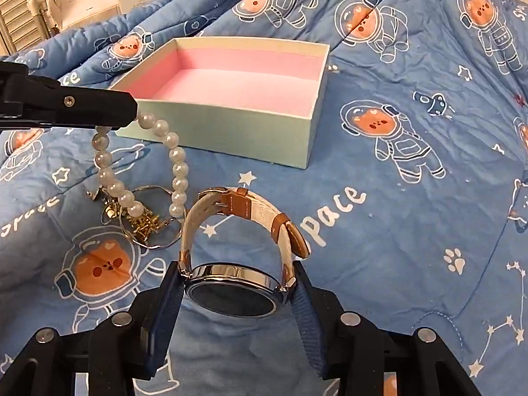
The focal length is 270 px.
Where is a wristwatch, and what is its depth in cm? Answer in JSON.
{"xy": [229, 289], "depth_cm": 9.8}
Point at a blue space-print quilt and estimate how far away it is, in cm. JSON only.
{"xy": [438, 201], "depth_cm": 16.8}
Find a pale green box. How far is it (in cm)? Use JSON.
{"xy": [255, 134], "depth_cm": 19.5}
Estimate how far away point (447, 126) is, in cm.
22.1
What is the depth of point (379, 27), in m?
0.26
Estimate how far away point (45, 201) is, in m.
0.21
